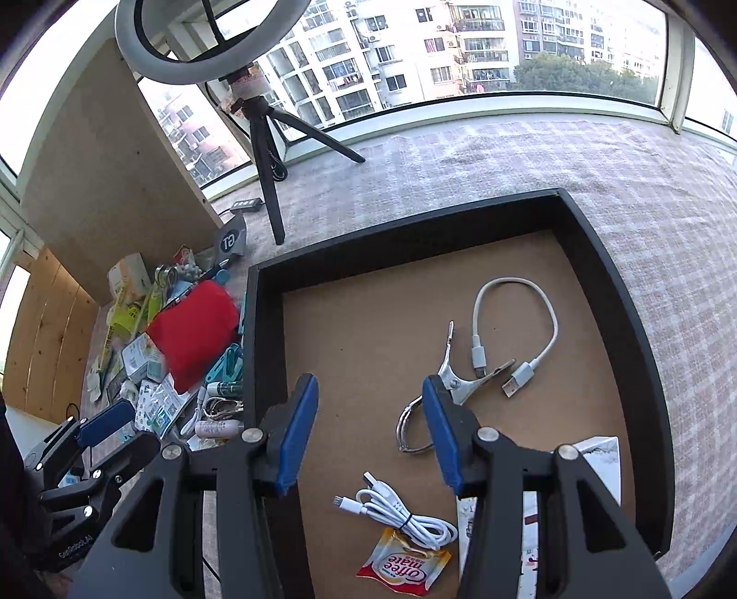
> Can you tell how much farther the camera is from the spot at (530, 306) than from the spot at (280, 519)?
4.7 centimeters
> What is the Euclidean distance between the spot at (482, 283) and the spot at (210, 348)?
28.9 centimeters
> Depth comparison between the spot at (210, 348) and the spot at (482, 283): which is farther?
the spot at (210, 348)
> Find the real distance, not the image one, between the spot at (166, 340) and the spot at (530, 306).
38.5 centimeters
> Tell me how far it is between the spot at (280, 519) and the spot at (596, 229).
41.1 centimeters
